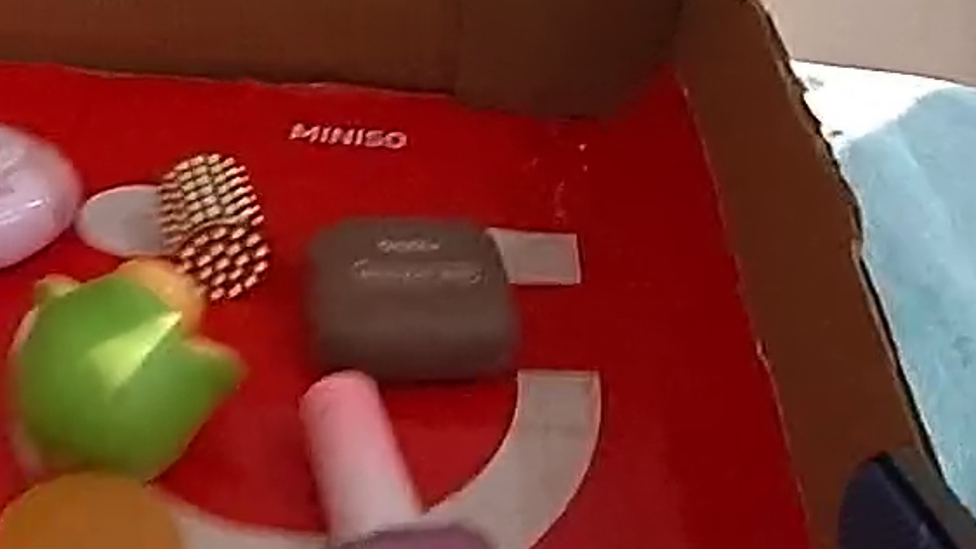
**Gust hitting the gold studded cylinder seen at (214, 223) on its centre-facing side: would it move right or left in the photo?
A: right
B: left**
B

**For a loop over y counting up from 0 in top-left-origin pixel coordinates, which is reached first, the gold studded cylinder seen at (214, 223) or the green toy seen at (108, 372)?
A: the green toy
B: the gold studded cylinder**
B

